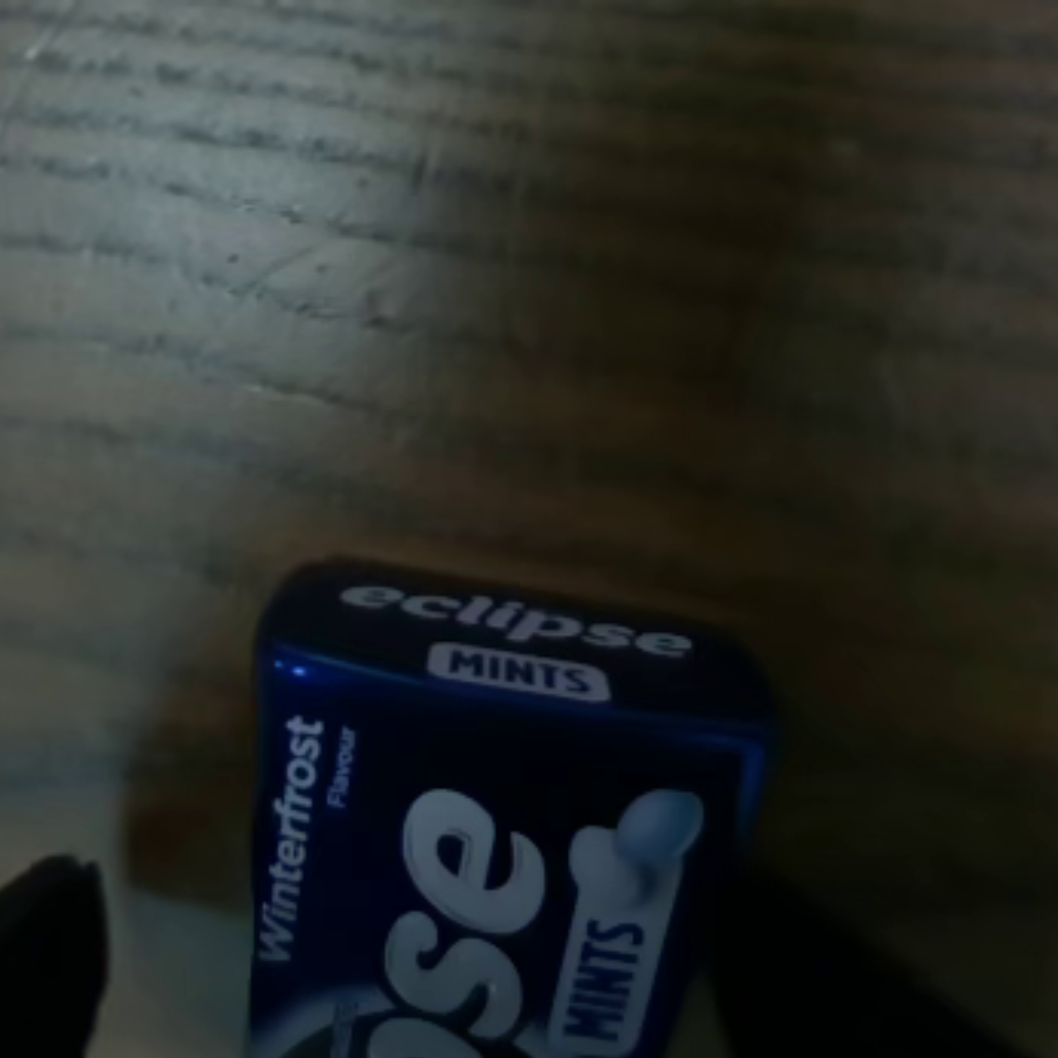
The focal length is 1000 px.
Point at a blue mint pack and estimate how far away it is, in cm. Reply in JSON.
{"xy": [515, 735], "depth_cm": 7.3}
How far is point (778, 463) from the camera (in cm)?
8.7
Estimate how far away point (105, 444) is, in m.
0.09
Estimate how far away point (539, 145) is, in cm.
8.2
